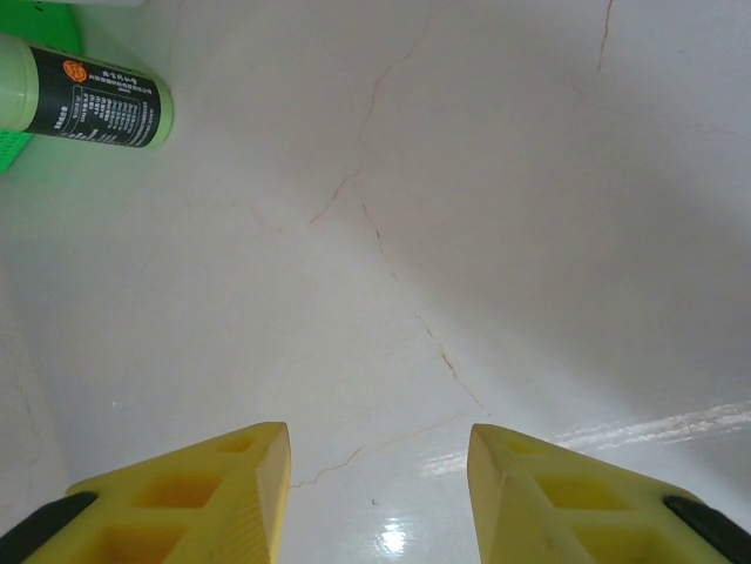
Forward gap along the tool axis between gripper tips and the small bottle at pixel 55,93? A rough figure will do.
about 8 inches
How far should the end effector advance along its axis to be level with the green basket at pixel 40,22? A rough figure will do.
about 12 inches
Is the green basket at pixel 40,22 to the gripper's left or to its right?
left
Please give the horizontal and the vertical move that line up the jaws with the small bottle at pixel 55,93. A rough figure will do.
7 inches left, then 2 inches up
